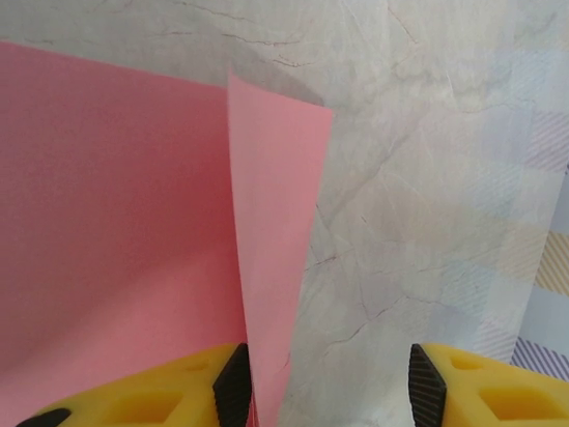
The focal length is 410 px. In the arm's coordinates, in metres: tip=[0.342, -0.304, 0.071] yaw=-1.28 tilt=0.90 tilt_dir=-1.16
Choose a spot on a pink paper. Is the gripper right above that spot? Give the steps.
Pink paper: pixel (280, 133)
Going straight down, the gripper lands at: (198, 291)
Offset right in the picture: about 0.035 m
Offset up in the picture: about 0.043 m
Picture right, in the arm's axes = (cos(yaw), sin(yaw)) = (cos(-1.28), sin(-1.28)) = (0.287, -0.958)
Picture up, in the arm's axes = (-sin(yaw), cos(yaw)) = (0.958, 0.287)
Move = offset right * picture right + offset up * picture up = 0.035 * (0.287, -0.958) + 0.043 * (0.958, 0.287) = (0.051, -0.021) m
New position = tip + move = (0.342, -0.304) + (0.051, -0.021) = (0.393, -0.325) m
Length of the move = sqrt(0.051^2 + (-0.021)^2) = 0.055 m
Lined up (within 0.02 m)? 0.055 >= 0.02, so no
